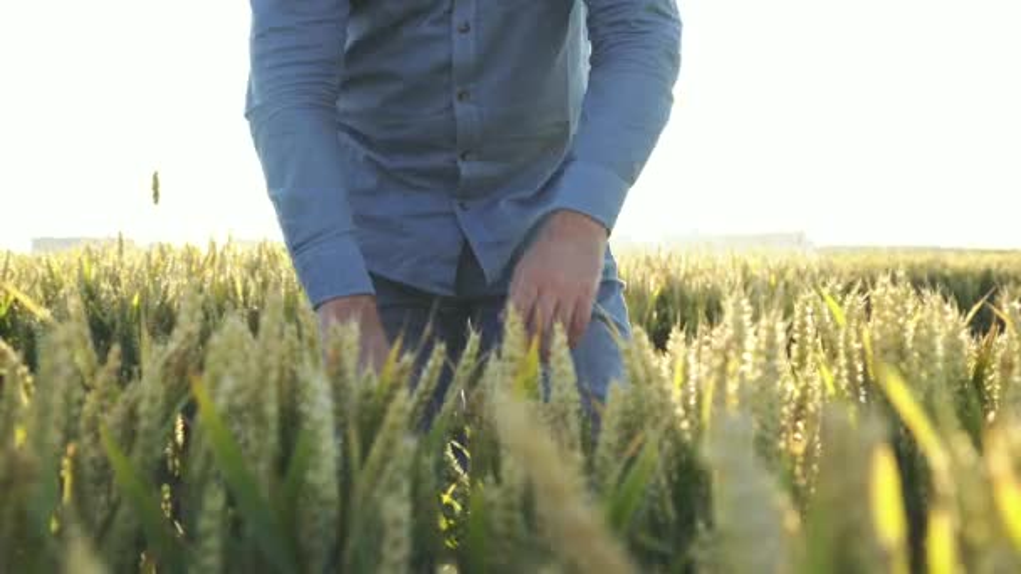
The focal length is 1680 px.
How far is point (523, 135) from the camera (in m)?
2.879
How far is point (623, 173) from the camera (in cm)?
241.8
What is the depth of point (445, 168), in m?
2.915
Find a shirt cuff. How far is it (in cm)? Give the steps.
Position in the image: (333, 271)
Edges: (296, 271), (368, 272)
Span in pixels = √((368 - 296)² + (272 - 271)²) = 72 px
Real span ≈ 10.0 cm
Distance from the camera = focal length × real span / span in pixels = 1680 × 10.0 / 72 = 233.3 cm
